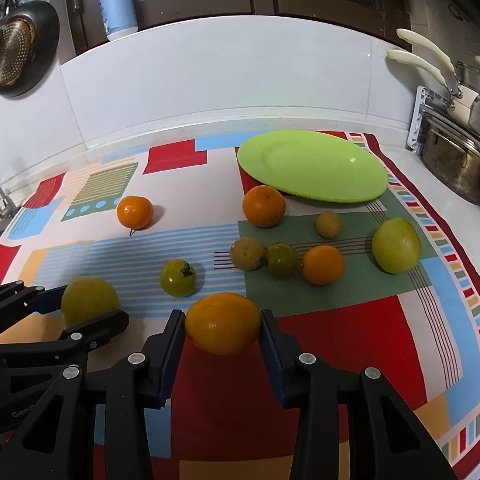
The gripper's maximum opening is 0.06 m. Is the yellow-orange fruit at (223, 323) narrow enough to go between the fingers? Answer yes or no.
Yes
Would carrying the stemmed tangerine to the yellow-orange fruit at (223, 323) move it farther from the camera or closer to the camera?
closer
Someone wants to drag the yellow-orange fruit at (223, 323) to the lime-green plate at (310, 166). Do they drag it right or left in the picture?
right
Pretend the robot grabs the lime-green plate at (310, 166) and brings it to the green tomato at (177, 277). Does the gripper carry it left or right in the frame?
left
